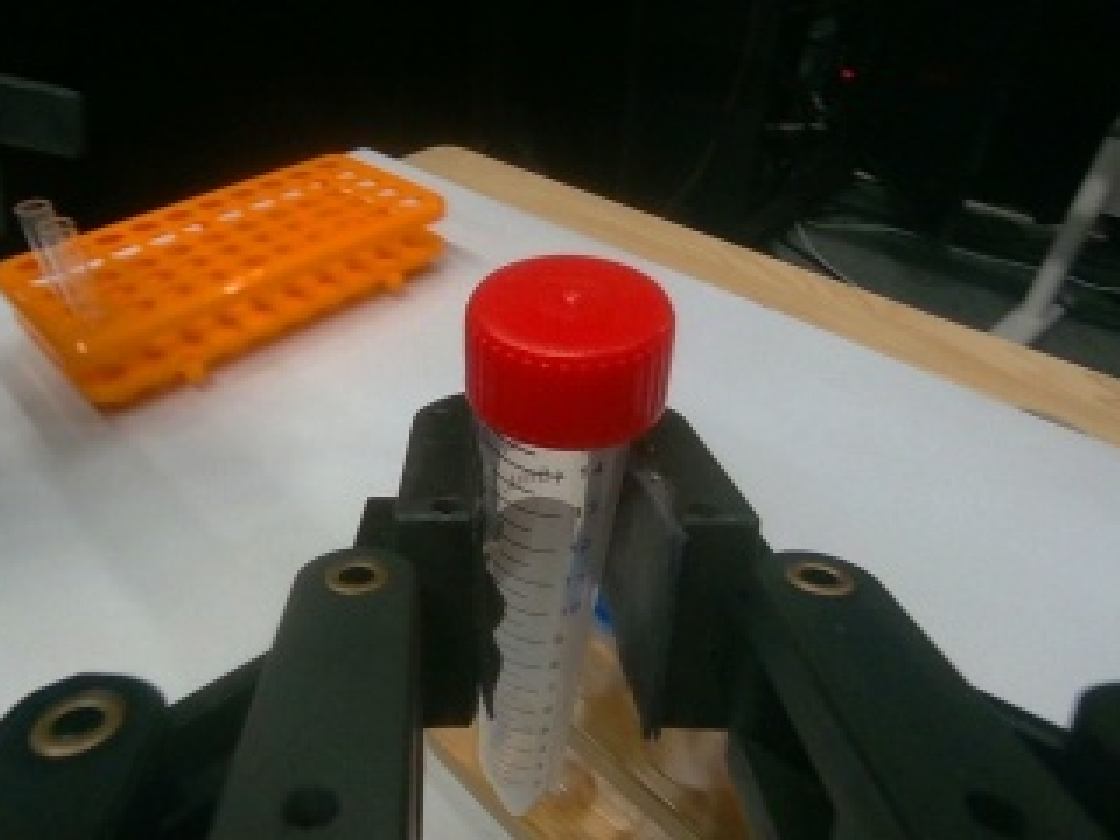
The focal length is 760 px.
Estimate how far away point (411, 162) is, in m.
0.71
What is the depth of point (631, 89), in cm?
155.5
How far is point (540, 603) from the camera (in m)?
0.09
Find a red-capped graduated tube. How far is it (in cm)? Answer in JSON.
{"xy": [568, 330], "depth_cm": 7.4}
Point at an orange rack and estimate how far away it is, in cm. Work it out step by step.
Location: (215, 271)
Edges: (36, 342), (442, 209)
Apparent size = sqrt((442 - 36)^2 + (342 - 209)^2) = 427 px
Real size ≈ 23.7 cm
Distance from the camera = focal length * real size / apparent size = 760 * 23.7 / 427 = 42.2 cm
